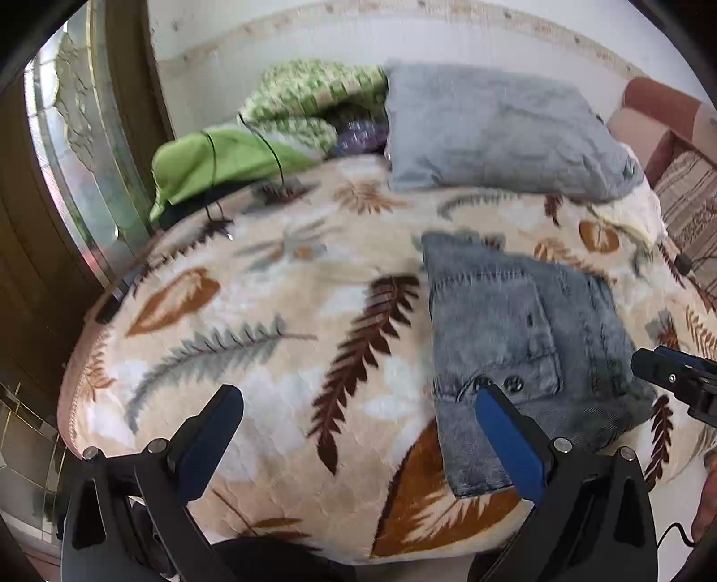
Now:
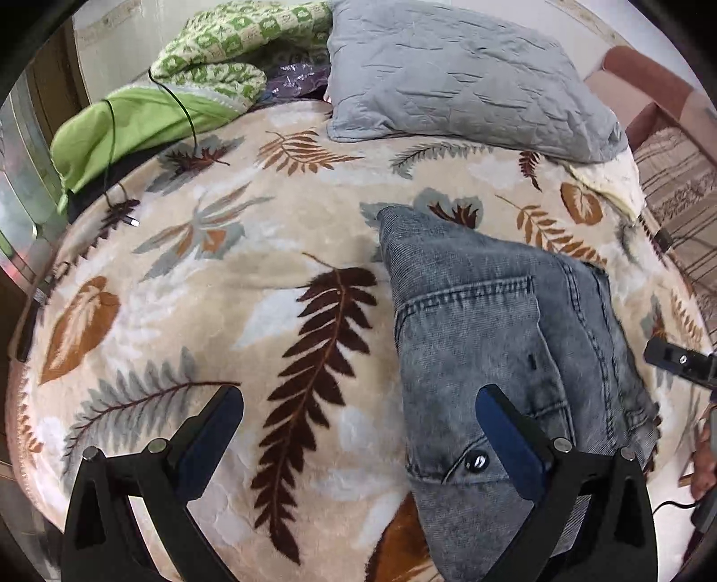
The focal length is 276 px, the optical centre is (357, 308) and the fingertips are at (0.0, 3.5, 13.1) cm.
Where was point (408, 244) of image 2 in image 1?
[438, 250]
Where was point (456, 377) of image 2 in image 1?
[467, 323]
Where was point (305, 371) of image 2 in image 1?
[365, 332]
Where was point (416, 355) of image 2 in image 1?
[439, 311]
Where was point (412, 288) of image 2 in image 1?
[438, 274]
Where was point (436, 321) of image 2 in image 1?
[454, 291]
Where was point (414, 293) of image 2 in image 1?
[439, 277]
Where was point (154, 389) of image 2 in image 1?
[247, 340]
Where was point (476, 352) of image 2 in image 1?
[482, 309]
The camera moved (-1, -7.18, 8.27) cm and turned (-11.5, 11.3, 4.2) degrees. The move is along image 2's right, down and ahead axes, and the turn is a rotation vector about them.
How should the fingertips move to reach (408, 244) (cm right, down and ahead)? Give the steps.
Match in image 1: (438, 250)
Lens distortion: small
With the camera's turn undone = (438, 250) rotated by (11.5, -11.3, -4.2) degrees = (378, 188)
Shift in y = 188 - 244 = -56 px
Pixels from centre = 188 - 308 = -120 px
Depth = (focal length · move down - pixels from centre · move ahead) / shift = (276 · (-7.18) - (-120) · 8.27) / (-56) = (-1981.68 - (-992.4)) / (-56) = -989.28 / (-56) = 17.7 cm
Right of the camera = (x - centre x) · depth / focal length = (408 - 357) · 17.7 / 276 = 3.3 cm
Down from the camera = (y - centre y) · depth / focal length = (244 - 308) · 17.7 / 276 = -4.1 cm
From the fingertips = (right, down, depth) - fingertips = (3.3, -4.1, 17.7) - (0.0, 3.5, 13.1) = (3.3, -7.6, 4.6) cm
Between the fingers? no
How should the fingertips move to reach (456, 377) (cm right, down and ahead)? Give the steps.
Match in image 1: (467, 323)
Lens distortion: small
With the camera's turn undone = (467, 323) rotated by (11.5, -11.3, -4.2) degrees = (407, 262)
Shift in y = 262 - 377 = -115 px
Pixels from centre = 262 - 308 = -46 px
Depth = (focal length · move down - pixels from centre · move ahead) / shift = (276 · (-7.18) - (-46) · 8.27) / (-115) = (-1981.68 - (-380.42)) / (-115) = -1601.26 / (-115) = 13.9 cm
Right of the camera ≈ 5.3 cm
Down from the camera ≈ 3.8 cm
From the fingertips = (right, down, depth) - fingertips = (5.3, 3.8, 13.9) - (0.0, 3.5, 13.1) = (5.3, 0.3, 0.8) cm
Between the fingers? no
